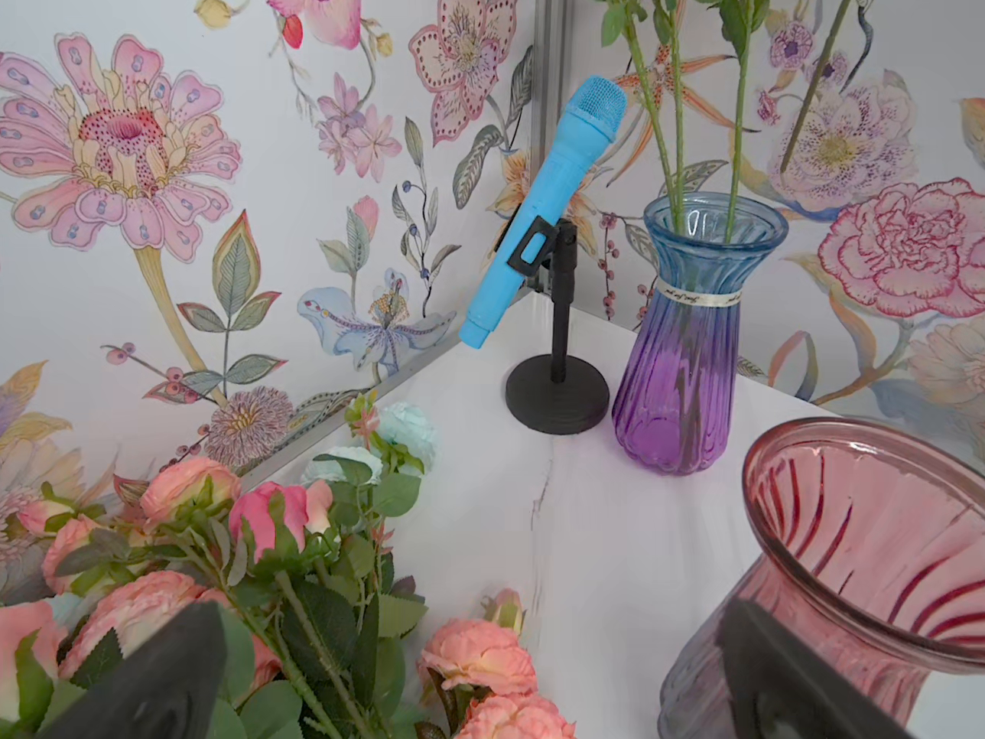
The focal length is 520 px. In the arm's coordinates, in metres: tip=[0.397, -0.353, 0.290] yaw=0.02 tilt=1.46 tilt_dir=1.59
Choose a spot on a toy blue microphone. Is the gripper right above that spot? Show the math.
Toy blue microphone: at (550, 213)
Spot straight below the gripper: below the image
Gap right in the image ≈ 0.064 m
Gap up in the image ≈ 0.359 m
Image right, in the arm's axes = (cos(yaw), sin(yaw)) = (cos(0.02), sin(0.02)) = (1.000, 0.020)
Image up, in the arm's axes = (-sin(yaw), cos(yaw)) = (-0.020, 1.000)
Move = gap right * image right + gap up * image up = 0.064 * (1.000, 0.020) + 0.359 * (-0.020, 1.000) = (0.057, 0.360) m
Target = tip + move = (0.397, -0.353) + (0.057, 0.360) = (0.454, 0.007) m
Length of the move = sqrt(0.057^2 + 0.360^2) = 0.364 m
Lined up (within 0.02 m)? 0.364 >= 0.02, so no
